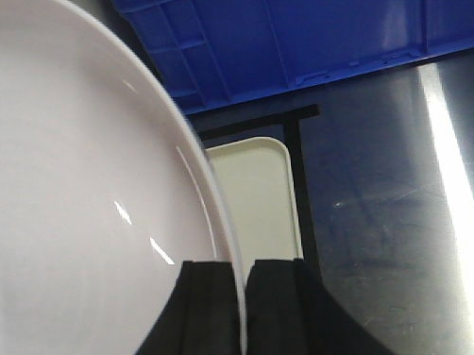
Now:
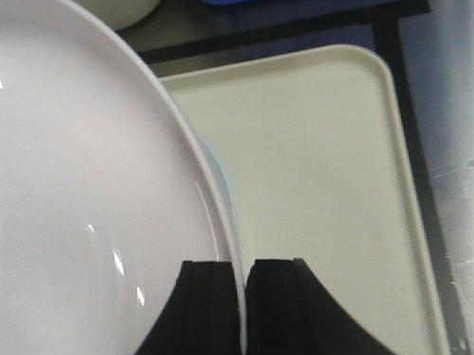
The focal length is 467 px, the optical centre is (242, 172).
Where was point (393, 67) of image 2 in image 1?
[295, 149]
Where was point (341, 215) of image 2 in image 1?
[258, 244]
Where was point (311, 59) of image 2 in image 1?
[242, 147]
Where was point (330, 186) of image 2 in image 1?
[252, 226]
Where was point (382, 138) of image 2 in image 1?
[286, 193]
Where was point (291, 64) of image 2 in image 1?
[229, 151]
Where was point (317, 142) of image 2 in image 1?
[245, 199]
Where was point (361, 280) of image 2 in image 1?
hidden
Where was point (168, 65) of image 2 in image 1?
hidden
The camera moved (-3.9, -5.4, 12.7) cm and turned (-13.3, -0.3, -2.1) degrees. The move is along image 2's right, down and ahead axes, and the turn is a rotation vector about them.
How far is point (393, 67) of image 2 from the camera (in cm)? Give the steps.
In image 1: (295, 149)
Lens distortion: small
With the camera's turn undone = (295, 149) rotated by (13.3, 0.3, 2.1) degrees = (303, 39)
Parallax in x = 303 - 393 = -90 px
Pixels from centre = 303 - 242 = 61 px
Depth = (focal length * move right - pixels from centre * move ahead) / parallax = (467 * (-3.9) - 61 * 12.7) / (-90) = (-1821.3 - 774.7) / (-90) = -2596 / (-90) = 28.8 cm
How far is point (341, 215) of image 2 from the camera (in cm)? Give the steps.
In image 1: (258, 244)
Lens distortion: small
With the camera's turn undone = (258, 244) rotated by (13.3, 0.3, 2.1) degrees = (260, 136)
Parallax in x = 260 - 341 = -81 px
Pixels from centre = 260 - 242 = 18 px
Depth = (focal length * move right - pixels from centre * move ahead) / parallax = (467 * (-3.9) - 18 * 12.7) / (-81) = (-1821.3 - 228.6) / (-81) = -2049.9 / (-81) = 25.3 cm
